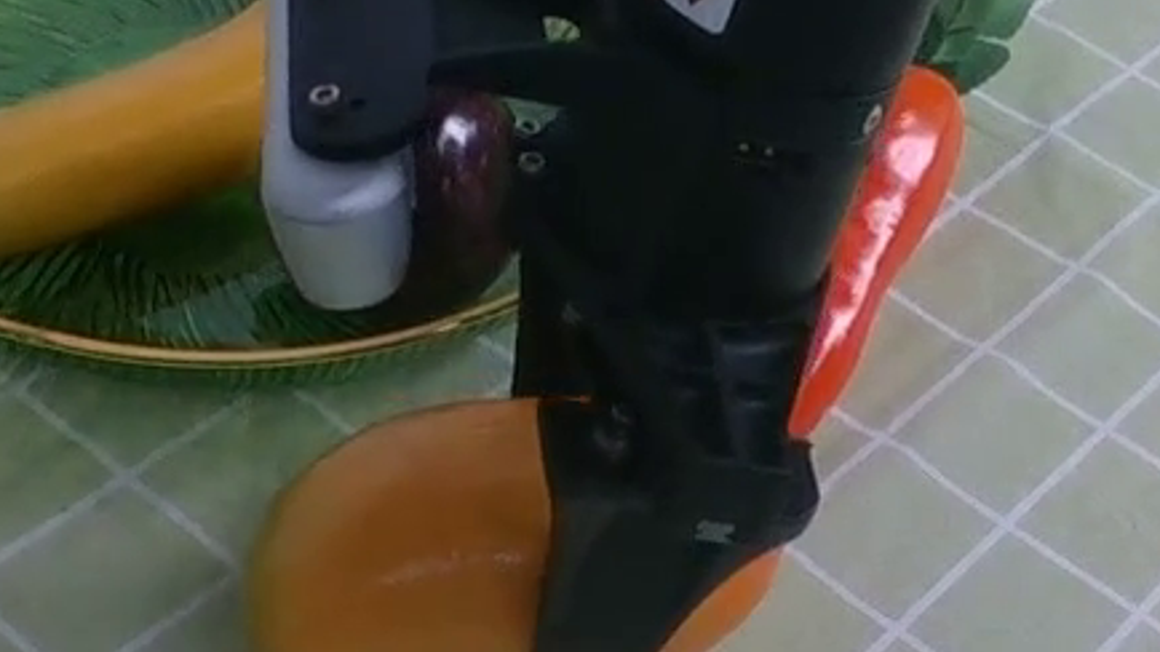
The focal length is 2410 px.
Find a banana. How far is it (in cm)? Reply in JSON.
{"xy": [78, 142], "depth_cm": 58.1}
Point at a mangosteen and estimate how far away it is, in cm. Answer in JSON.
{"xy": [466, 185], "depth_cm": 44.6}
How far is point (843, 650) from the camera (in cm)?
53.8
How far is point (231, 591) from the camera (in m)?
0.527
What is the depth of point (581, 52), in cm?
42.3
